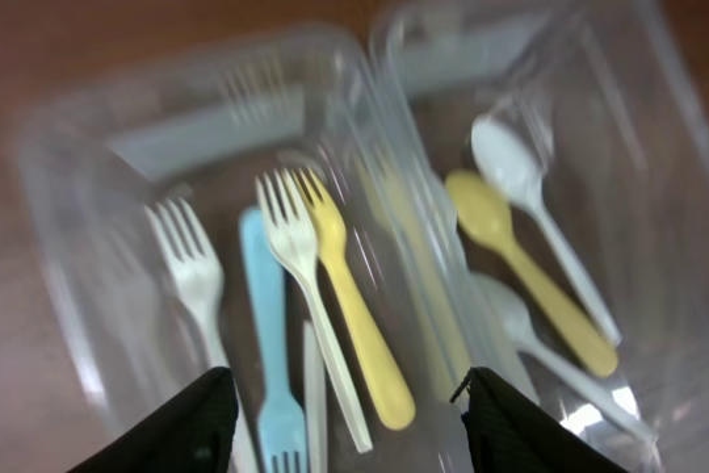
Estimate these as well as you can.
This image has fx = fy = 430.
<question>offset fingertips→the blue fork @ (282,440), gripper frame, all three axes
(Unit: centimetres) Answer in JSON. Use signs: + is right and down and forward.</question>
<answer>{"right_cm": -4.0, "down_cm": 13.5, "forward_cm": 9.3}</answer>
<question>Where's the white fork @ (192,262) relative to the claw, left or right? Answer in JSON.</question>
<answer>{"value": "left"}</answer>
<question>The yellow plastic spoon @ (481,204), left of the hand or right of it? Answer in JSON.</question>
<answer>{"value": "right"}</answer>
<question>Could you estimate how far the white plastic spoon @ (507,304) is from the fingertips of the gripper in centimetres? Answer in JSON.</question>
<answer>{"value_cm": 19.5}</answer>
<question>If the hand keeps moving straight where it points, how far until the fingertips are level with the yellow plastic spoon @ (481,204) in centimetres? Answer in JSON.</question>
<answer>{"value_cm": 17.1}</answer>
